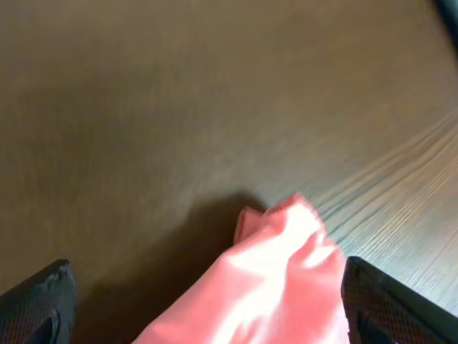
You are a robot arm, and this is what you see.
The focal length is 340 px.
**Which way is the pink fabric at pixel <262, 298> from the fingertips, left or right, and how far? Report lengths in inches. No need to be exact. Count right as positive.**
+1

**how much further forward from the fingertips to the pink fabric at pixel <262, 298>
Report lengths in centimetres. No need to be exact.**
5

